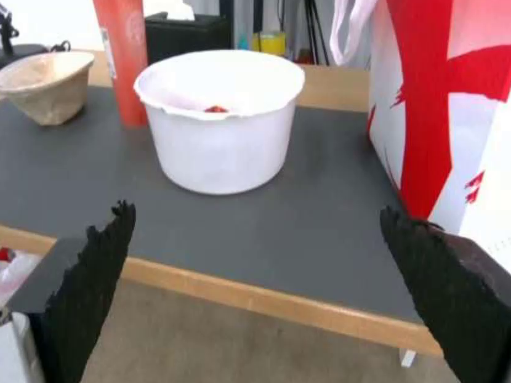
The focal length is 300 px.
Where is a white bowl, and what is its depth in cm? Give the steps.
Pixel: (217, 154)
Opposite edges: (149, 122), (291, 122)
Size in pixels = 291 - 149 = 142 px
Actual size ~ 17.8 cm
Depth = focal length * actual size / size in pixels = 300 * 17.8 / 142 = 37.6 cm
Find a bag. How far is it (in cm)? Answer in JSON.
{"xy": [449, 121], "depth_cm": 25.6}
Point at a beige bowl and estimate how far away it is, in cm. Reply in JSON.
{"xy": [44, 84], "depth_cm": 47.7}
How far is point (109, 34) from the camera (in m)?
0.465
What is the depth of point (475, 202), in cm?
25.2
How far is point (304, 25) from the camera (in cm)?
275.2
